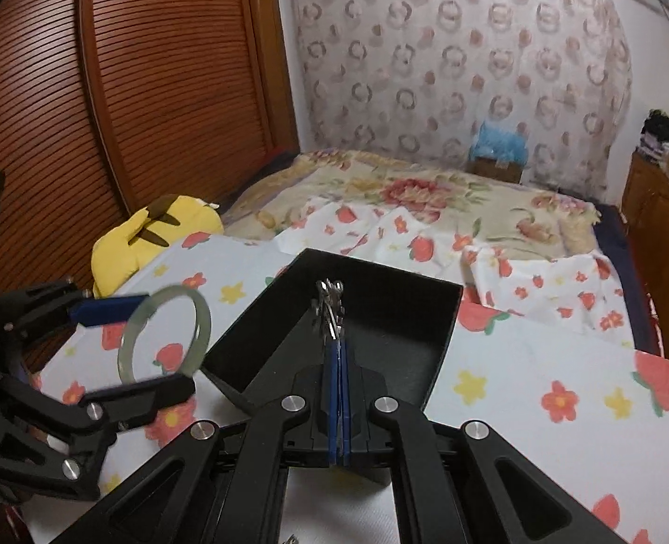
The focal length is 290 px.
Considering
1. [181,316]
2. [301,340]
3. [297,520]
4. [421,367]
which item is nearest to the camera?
[297,520]

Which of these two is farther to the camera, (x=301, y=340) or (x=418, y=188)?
(x=418, y=188)

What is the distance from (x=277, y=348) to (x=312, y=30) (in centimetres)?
224.9

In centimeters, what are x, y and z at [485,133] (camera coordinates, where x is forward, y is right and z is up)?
(152.8, 97.1, 90.0)

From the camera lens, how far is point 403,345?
0.22 m

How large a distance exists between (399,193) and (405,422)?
1.07m

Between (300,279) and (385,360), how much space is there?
9.3 centimetres

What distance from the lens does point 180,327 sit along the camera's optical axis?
26.4 centimetres

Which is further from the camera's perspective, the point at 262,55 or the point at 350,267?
the point at 262,55

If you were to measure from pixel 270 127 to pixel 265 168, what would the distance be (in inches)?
8.31

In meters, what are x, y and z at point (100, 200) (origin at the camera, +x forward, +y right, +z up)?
(0.645, -0.713, 0.220)

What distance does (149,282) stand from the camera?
33.4 centimetres

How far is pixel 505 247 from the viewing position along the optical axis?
29.12 inches

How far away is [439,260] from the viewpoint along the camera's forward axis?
68.8cm

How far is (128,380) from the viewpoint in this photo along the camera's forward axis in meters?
0.12

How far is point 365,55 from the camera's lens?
1558 millimetres

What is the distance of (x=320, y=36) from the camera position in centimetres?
156.6

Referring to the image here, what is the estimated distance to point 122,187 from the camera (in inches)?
26.60

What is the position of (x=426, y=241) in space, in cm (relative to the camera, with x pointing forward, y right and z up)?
(74.2, 24.5, 8.2)

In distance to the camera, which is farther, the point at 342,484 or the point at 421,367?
the point at 421,367

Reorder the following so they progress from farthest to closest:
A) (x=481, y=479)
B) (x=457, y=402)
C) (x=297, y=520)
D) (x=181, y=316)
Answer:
1. (x=181, y=316)
2. (x=457, y=402)
3. (x=297, y=520)
4. (x=481, y=479)

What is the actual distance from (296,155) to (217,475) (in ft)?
4.55

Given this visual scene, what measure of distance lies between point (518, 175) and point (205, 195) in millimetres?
1644
